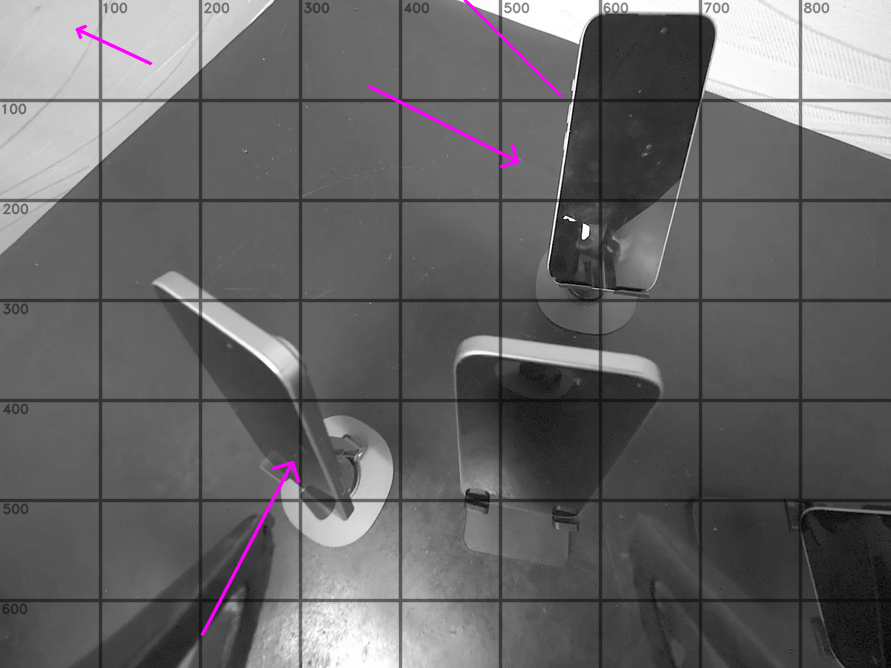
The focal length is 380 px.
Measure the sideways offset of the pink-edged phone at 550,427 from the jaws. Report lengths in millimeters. right: 43 mm
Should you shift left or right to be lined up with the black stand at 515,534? right
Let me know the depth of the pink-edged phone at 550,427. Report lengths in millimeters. around 154 mm
